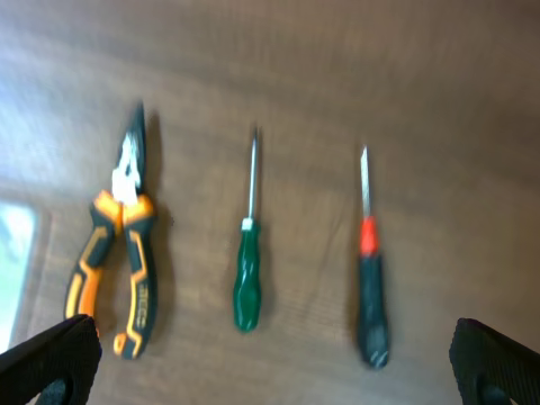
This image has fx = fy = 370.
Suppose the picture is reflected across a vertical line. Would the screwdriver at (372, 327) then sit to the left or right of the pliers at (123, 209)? left
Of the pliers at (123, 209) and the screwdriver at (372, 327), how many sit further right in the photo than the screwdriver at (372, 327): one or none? none
